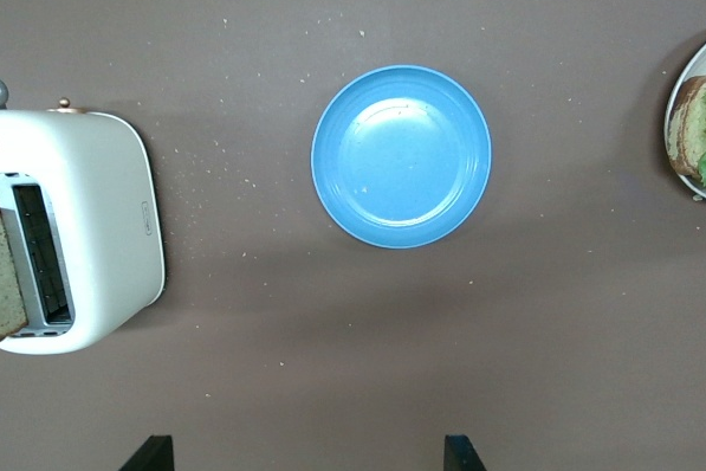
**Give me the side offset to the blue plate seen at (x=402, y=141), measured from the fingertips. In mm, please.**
Right: 81 mm

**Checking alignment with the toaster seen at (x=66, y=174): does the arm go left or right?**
Left

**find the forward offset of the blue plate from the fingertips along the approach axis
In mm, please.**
370 mm

